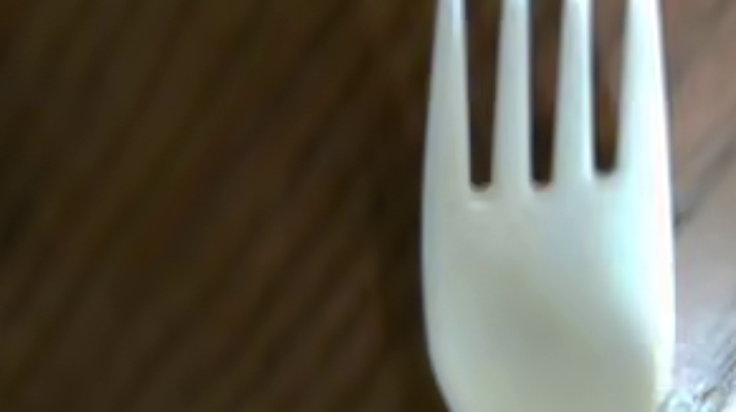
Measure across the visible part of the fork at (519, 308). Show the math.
True span ≈ 2.7 cm
Opposite edges: (423, 312), (673, 303)
Span in the image = √((673 - 423)² + (312 - 303)²) = 250 px
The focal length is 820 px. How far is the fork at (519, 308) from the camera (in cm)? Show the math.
Distance from the camera = focal length · true span / span in the image = 820 · 2.7 / 250 = 8.9 cm
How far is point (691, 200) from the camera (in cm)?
8.8
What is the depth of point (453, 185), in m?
0.085
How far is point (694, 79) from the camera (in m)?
0.085
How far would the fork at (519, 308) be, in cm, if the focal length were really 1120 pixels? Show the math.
Distance from the camera = focal length · true span / span in the image = 1120 · 2.7 / 250 = 12.1 cm
